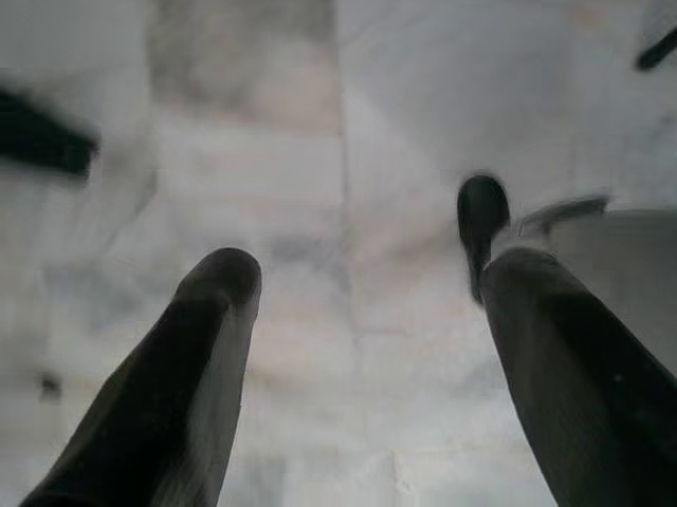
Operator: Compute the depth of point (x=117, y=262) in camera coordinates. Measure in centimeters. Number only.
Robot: 63.8
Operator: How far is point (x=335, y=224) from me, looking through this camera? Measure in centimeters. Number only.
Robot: 58.3
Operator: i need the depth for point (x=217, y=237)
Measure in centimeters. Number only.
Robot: 60.5
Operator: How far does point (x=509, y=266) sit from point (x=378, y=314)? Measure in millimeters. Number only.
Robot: 506
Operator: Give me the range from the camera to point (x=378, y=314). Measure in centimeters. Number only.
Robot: 59.5
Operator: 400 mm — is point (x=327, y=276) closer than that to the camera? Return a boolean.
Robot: false
